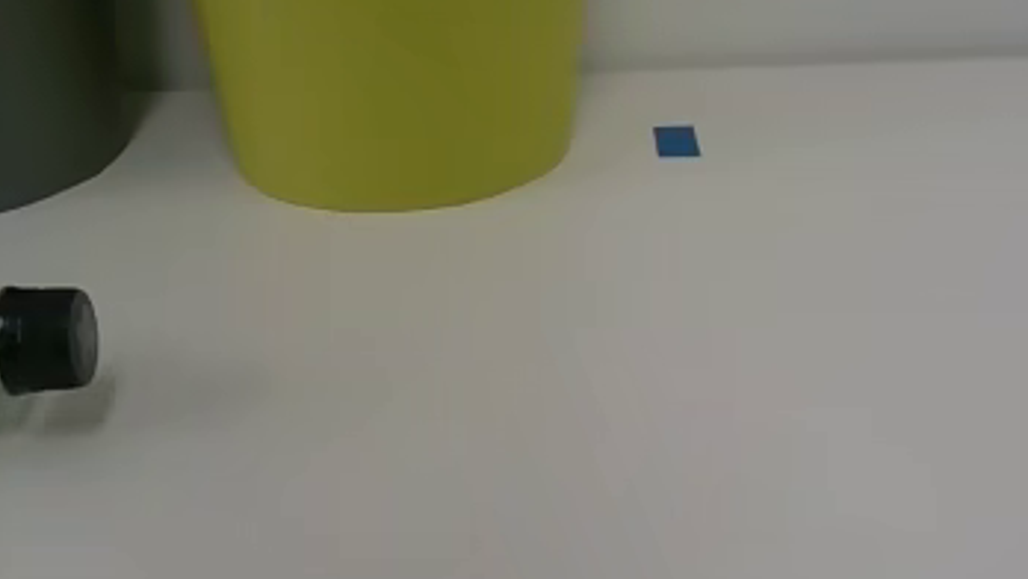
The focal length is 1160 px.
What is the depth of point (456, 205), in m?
0.485
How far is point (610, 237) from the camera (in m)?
0.453
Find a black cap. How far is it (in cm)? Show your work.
Pixel: (31, 338)
Edge pixels: (47, 290), (47, 388)
Span in the image = 388 − 290 = 98 px
Physical span ≈ 2.8 cm
Depth = focal length × physical span / span in the image = 1160 × 2.8 / 98 = 33.1 cm
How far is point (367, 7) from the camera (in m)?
0.435
